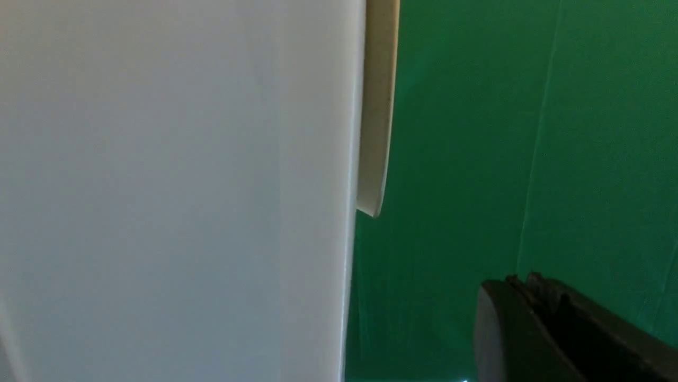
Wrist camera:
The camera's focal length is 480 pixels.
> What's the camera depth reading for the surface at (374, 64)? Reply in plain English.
Measured from the camera, the surface at (374, 64) is 6.6 in away.
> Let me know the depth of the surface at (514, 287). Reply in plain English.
The depth at the surface at (514, 287) is 4.3 in.
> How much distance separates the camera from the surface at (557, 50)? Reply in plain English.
Seen from the camera, the surface at (557, 50) lies at a depth of 23.8 in.
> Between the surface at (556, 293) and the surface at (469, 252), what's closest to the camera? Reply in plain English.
Weighing the surface at (556, 293) against the surface at (469, 252) for camera distance, the nearer is the surface at (556, 293).
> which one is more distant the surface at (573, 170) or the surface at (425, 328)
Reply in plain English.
Of the surface at (573, 170) and the surface at (425, 328), the more distant from the viewpoint is the surface at (425, 328).
